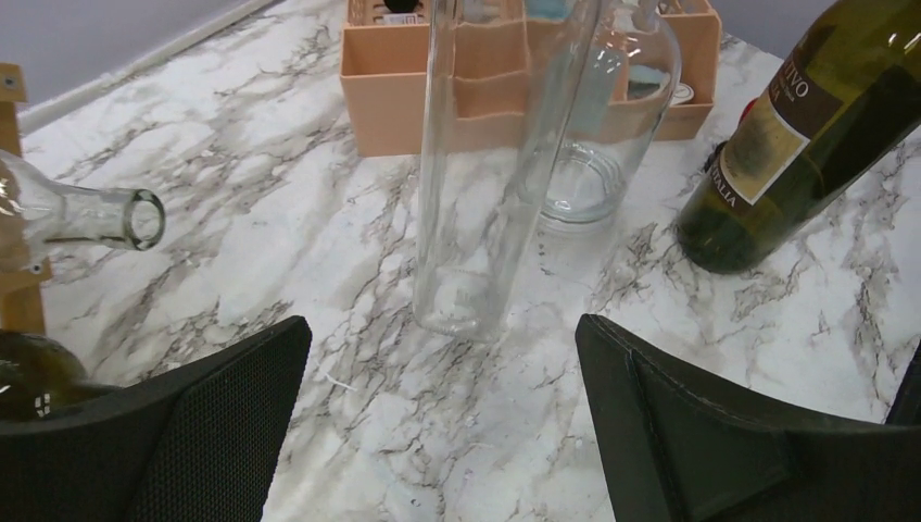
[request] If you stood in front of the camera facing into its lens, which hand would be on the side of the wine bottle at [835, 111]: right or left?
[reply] left
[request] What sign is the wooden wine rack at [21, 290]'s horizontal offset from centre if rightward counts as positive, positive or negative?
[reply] negative
